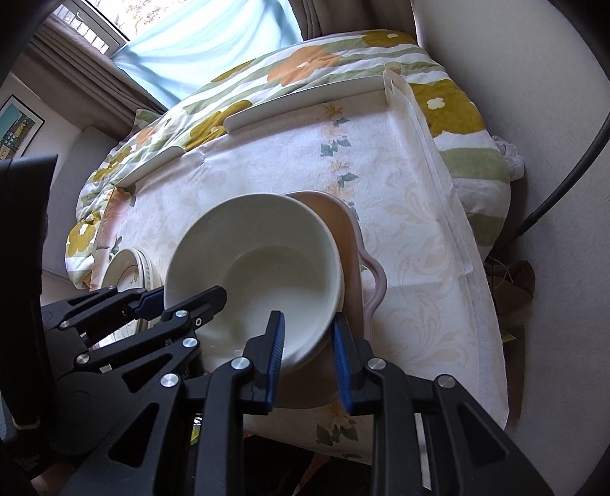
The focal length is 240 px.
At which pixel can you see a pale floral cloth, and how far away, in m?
(412,213), 0.188 m

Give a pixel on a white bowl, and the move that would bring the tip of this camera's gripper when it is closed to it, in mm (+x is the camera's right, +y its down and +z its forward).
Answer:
[259, 267], offset (-34, -31, 36)

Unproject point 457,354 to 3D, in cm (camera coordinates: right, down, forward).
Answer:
(11.3, 7.0, 13.7)

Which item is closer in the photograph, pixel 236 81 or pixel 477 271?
pixel 477 271

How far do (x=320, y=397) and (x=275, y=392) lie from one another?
0.06m

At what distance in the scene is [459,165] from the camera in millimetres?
351

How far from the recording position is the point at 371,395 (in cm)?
6.5

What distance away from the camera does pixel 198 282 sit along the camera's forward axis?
147mm

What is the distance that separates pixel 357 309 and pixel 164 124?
1237mm

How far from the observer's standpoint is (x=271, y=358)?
0.08 meters

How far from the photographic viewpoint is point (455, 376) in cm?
13.2

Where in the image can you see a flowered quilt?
(305, 64)

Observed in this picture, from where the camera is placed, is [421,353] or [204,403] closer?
[204,403]

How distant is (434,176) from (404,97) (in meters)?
0.10

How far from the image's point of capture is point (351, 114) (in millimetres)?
247

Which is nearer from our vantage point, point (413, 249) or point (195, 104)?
point (413, 249)

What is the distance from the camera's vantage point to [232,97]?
723 mm

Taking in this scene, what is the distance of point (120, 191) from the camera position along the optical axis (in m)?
0.42

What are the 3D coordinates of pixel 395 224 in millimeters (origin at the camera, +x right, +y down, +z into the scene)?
(78, -30, 191)

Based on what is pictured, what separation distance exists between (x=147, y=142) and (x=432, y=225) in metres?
1.29
